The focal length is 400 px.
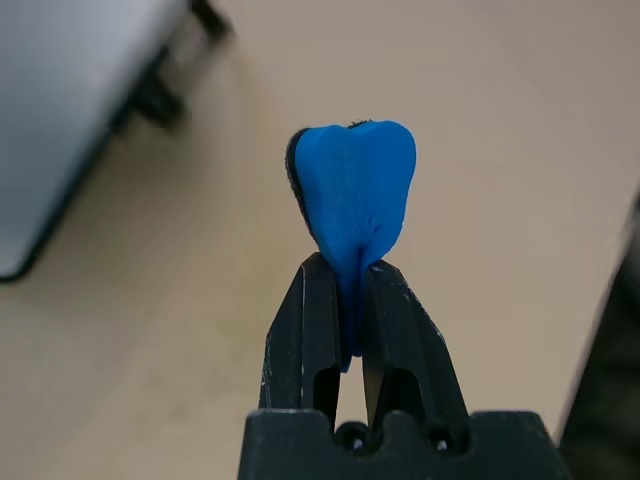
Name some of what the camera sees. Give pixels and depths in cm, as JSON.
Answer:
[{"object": "blue eraser", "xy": [359, 185], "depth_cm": 10.9}]

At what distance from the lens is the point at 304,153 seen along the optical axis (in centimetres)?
10.3

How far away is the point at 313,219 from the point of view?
0.355 feet

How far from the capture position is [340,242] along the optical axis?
0.361 ft

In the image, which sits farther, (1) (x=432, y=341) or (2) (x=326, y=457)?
(1) (x=432, y=341)

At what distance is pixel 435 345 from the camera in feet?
0.284

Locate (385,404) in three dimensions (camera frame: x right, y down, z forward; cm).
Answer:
(1.5, 3.6, 8.5)

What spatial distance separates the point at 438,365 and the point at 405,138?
6.2 centimetres

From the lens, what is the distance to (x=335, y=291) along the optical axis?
0.105 m

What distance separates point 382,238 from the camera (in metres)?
0.115

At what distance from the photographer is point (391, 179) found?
113mm

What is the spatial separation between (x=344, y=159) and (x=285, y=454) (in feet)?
0.237

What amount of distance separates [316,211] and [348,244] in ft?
0.044

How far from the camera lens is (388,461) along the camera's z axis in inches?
2.31

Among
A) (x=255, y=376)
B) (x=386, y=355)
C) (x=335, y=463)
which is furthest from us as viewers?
(x=255, y=376)

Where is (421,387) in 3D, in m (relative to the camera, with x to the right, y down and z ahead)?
(0.021, 0.029, 0.077)

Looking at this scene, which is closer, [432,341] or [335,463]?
[335,463]

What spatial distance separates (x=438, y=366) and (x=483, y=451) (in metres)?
0.021
